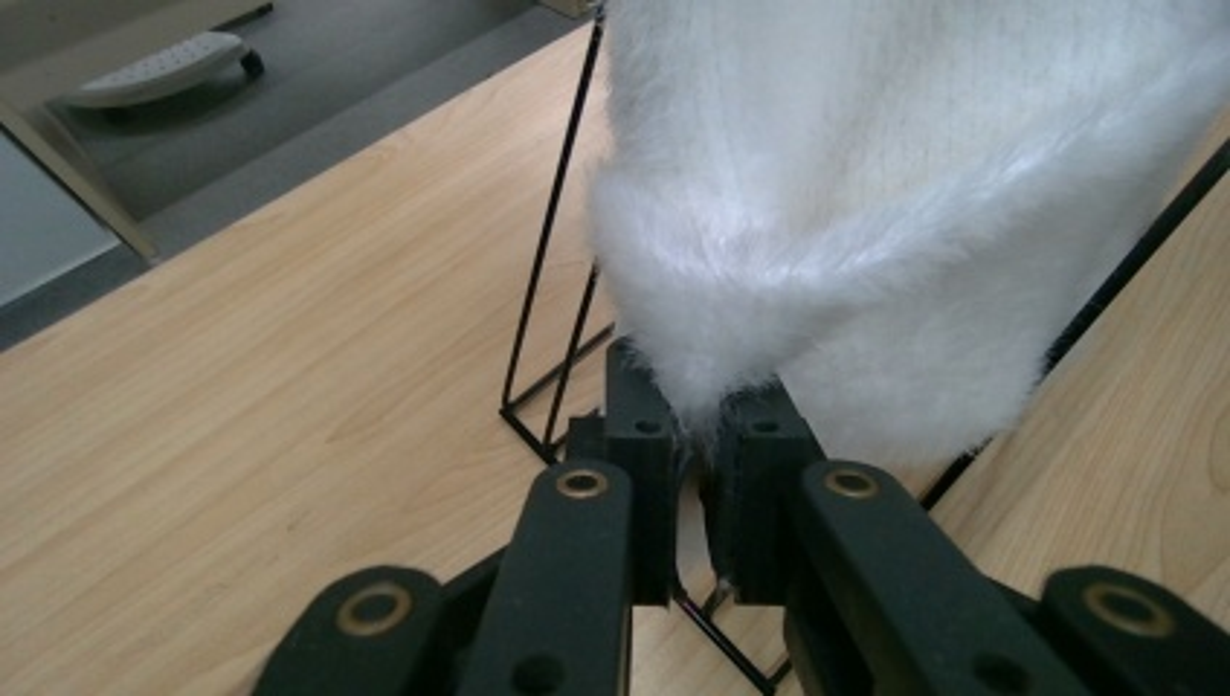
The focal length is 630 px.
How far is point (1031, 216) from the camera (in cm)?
8.8
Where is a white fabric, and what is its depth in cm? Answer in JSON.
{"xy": [886, 175], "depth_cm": 9.0}
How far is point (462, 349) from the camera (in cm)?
31.5
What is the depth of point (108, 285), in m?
1.185
